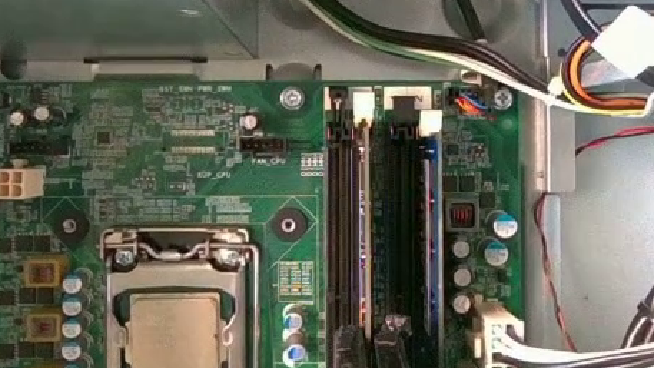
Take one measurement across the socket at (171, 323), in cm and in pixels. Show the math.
Real span ~ 5.1 cm
Opposite edges: (105, 327), (259, 320)
Span in pixels = sqrt((259 - 105)**2 + (327 - 320)**2) = 154 px
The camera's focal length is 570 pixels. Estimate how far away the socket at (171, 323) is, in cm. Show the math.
Distance from the camera = focal length * real span / span in pixels = 570 * 5.1 / 154 = 18.9 cm
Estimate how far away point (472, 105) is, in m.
0.19
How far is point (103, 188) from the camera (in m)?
0.20
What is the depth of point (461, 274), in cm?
18.5
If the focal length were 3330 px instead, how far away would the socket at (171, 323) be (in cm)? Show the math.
Distance from the camera = focal length * real span / span in pixels = 3330 * 5.1 / 154 = 110.3 cm
